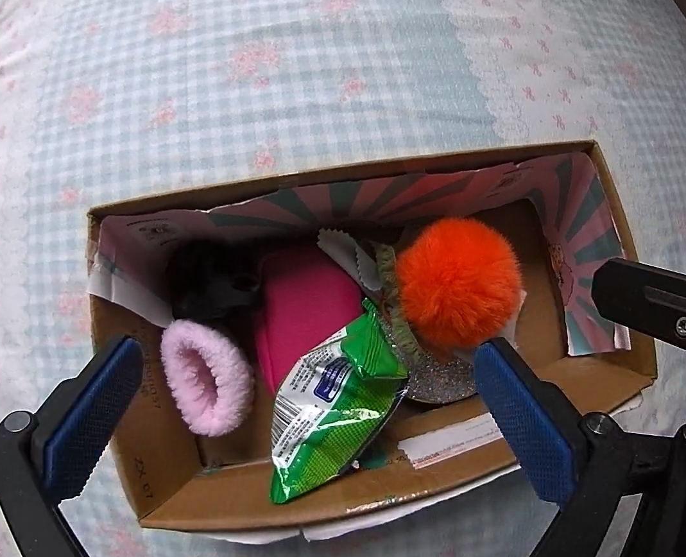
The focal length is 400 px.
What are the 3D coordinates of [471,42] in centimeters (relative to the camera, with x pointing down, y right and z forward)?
(-22.6, 13.3, 32.5)

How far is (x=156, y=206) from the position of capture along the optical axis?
188 mm

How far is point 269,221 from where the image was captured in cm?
22.8

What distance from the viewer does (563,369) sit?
257mm

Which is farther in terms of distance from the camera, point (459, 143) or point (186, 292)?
point (459, 143)

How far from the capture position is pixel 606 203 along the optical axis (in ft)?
0.706

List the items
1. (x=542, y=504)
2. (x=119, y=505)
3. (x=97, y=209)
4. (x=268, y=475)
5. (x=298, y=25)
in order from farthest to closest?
(x=298, y=25), (x=542, y=504), (x=119, y=505), (x=268, y=475), (x=97, y=209)

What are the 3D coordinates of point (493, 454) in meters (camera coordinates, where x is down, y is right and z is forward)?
(0.096, 0.082, 0.188)

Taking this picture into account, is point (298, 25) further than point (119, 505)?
Yes

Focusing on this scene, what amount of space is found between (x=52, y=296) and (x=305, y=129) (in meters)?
0.253

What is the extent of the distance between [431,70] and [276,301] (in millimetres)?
248

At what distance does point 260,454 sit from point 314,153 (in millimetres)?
229

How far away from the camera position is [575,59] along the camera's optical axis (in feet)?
1.100

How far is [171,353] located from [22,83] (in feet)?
1.152

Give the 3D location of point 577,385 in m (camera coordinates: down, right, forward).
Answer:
(0.077, 0.159, 0.228)

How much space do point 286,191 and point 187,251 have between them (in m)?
0.083

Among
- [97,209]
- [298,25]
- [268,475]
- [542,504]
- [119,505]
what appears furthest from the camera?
[298,25]

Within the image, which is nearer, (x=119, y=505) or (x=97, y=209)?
(x=97, y=209)

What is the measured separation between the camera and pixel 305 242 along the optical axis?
0.252 m

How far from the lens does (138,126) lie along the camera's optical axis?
0.940 feet

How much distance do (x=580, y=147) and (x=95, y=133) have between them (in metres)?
0.385

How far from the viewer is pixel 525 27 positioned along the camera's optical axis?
33.2 cm

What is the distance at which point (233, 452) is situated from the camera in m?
0.255
